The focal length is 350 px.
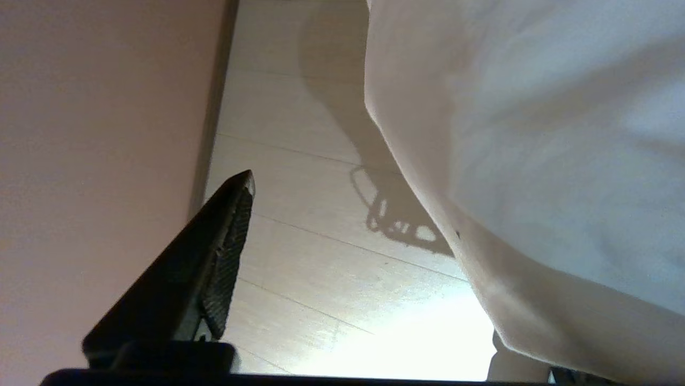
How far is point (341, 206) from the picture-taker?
0.89 m

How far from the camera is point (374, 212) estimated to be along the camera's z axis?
2.802 ft

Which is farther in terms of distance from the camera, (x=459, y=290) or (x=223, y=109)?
(x=223, y=109)

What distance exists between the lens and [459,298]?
769 millimetres

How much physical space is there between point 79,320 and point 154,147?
1.580ft

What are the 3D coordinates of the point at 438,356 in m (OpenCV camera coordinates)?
(0.220, 0.374, 0.792)

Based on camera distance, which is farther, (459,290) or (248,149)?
(248,149)

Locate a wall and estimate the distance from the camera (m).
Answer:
(95, 133), 0.780 m

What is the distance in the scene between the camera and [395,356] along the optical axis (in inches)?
32.87

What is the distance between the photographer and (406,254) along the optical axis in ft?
2.69

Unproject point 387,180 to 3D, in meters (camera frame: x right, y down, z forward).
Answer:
(0.108, -0.030, 0.839)

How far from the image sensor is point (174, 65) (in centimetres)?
88.7

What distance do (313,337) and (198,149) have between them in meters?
0.63

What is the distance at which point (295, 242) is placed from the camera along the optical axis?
0.95 m

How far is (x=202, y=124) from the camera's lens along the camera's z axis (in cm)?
101.5

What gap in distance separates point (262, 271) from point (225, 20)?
71.4cm

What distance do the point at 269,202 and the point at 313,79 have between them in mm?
355
